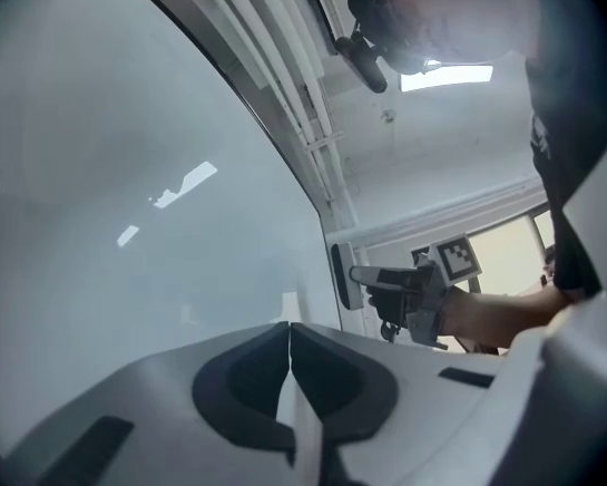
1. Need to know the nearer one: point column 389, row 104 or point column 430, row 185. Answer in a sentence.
Checking point column 389, row 104 against point column 430, row 185, the one with less depth is point column 389, row 104.
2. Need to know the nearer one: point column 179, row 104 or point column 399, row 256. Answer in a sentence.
Checking point column 179, row 104 against point column 399, row 256, the one with less depth is point column 179, row 104.
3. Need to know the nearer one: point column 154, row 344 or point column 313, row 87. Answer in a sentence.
Checking point column 154, row 344 against point column 313, row 87, the one with less depth is point column 154, row 344.
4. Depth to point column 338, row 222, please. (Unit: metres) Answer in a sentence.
From the viewpoint of this photo, point column 338, row 222 is 2.35 meters away.
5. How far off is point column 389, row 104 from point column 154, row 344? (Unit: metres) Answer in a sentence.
Point column 154, row 344 and point column 389, row 104 are 2.70 meters apart.
